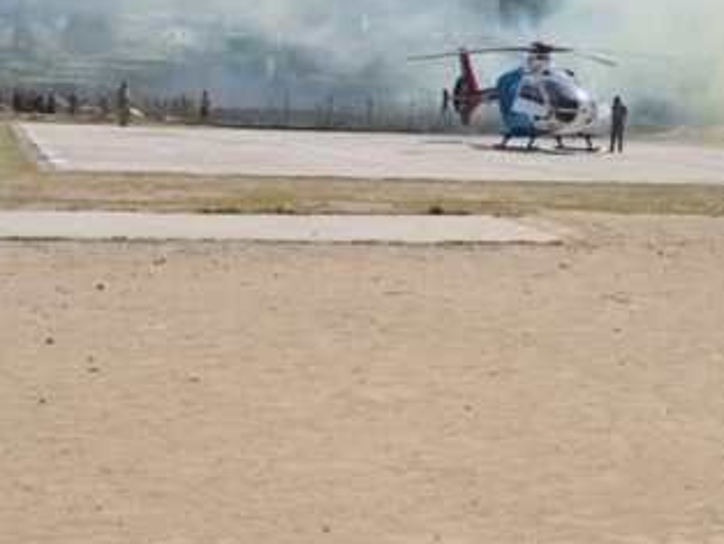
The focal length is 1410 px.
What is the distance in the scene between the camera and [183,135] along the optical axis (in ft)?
140

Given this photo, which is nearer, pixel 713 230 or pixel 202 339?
pixel 202 339

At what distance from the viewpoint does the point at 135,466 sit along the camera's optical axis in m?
7.07

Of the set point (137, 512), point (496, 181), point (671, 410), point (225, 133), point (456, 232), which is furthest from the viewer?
point (225, 133)

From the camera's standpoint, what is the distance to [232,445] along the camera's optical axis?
7.55 metres

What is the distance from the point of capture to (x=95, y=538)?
19.4 feet

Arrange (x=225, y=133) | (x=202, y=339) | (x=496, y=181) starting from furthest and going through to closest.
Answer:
(x=225, y=133) → (x=496, y=181) → (x=202, y=339)

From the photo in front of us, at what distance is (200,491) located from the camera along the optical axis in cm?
667

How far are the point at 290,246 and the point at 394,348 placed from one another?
5.45 metres

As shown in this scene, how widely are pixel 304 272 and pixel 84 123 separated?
123ft

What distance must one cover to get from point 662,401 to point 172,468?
3.45m

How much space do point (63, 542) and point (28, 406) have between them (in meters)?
2.61

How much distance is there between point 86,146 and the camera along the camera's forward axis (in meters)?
33.6

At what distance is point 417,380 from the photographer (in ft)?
30.8

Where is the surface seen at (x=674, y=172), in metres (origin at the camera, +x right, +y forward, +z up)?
(6.90, 31.75, 2.22)

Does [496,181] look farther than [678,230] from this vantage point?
Yes

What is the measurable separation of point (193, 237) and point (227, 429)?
8.47m

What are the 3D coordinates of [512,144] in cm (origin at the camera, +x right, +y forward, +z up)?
(457, 4326, 389)

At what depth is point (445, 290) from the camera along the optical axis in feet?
43.3

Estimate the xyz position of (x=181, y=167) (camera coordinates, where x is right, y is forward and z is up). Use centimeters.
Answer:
(-361, 2789, 208)

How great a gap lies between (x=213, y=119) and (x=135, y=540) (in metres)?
57.2

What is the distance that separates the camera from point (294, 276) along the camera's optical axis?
13768 mm

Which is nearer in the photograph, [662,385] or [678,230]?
[662,385]
